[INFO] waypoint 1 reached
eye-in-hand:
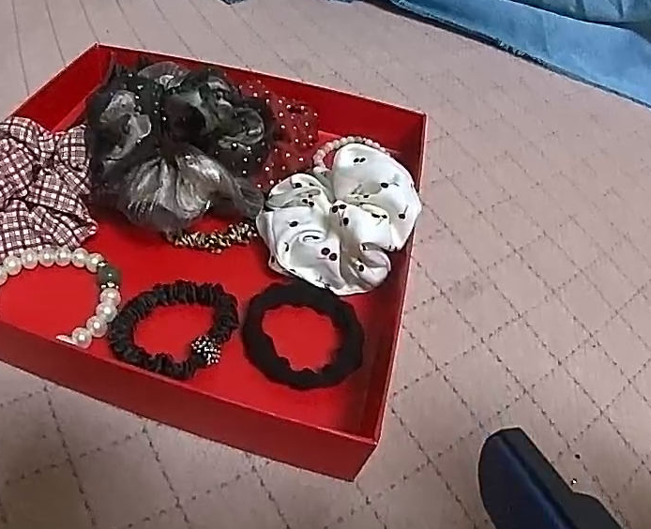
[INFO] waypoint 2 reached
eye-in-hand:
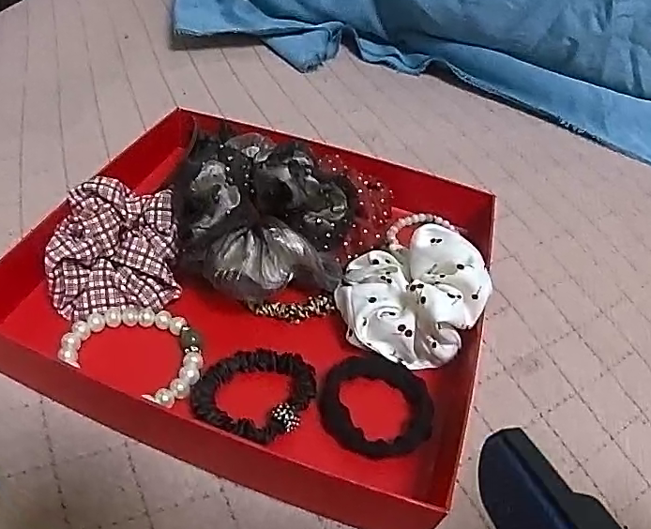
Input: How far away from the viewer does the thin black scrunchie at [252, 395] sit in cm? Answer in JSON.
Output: {"answer_cm": 26.5}
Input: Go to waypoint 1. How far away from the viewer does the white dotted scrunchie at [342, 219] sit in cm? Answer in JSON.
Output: {"answer_cm": 26.3}
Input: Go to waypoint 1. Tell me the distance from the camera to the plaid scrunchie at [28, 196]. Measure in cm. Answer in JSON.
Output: {"answer_cm": 26.4}
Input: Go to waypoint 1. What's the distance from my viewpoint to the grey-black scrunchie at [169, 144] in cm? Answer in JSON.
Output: {"answer_cm": 26.8}
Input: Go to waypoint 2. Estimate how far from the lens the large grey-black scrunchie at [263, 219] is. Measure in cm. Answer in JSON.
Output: {"answer_cm": 29.5}
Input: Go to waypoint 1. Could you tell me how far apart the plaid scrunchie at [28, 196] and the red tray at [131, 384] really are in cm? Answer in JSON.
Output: {"answer_cm": 12.5}
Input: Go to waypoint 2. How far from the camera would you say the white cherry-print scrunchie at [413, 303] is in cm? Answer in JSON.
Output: {"answer_cm": 28.1}
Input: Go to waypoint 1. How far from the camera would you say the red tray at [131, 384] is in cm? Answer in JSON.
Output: {"answer_cm": 20.7}
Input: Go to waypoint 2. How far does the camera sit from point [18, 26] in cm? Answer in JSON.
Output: {"answer_cm": 61.5}
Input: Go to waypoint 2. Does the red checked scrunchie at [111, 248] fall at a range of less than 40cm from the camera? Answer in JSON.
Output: {"answer": true}
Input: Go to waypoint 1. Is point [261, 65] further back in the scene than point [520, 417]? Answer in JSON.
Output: {"answer": true}
